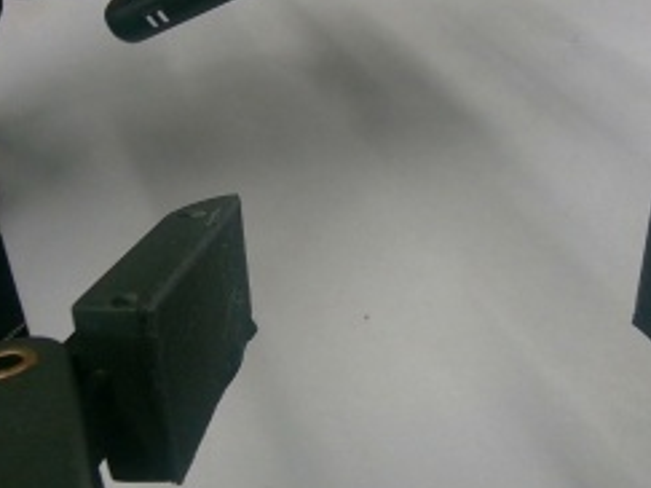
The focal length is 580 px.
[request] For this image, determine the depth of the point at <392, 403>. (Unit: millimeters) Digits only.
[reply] 178
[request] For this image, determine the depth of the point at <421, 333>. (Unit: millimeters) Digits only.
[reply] 185
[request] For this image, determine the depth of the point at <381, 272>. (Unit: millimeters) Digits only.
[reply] 203
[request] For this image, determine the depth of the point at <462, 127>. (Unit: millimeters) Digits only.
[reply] 221
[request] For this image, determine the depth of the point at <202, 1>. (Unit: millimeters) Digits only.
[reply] 164
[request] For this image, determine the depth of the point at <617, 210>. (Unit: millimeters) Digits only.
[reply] 179
